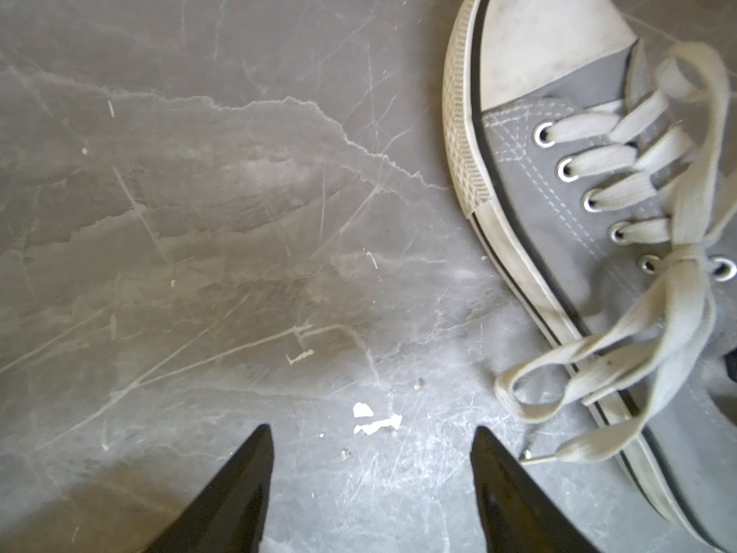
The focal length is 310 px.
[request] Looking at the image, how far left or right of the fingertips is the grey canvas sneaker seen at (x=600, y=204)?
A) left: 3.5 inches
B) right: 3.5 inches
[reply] B)
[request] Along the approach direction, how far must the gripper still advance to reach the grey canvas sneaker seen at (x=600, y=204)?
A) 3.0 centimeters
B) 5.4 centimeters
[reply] B)
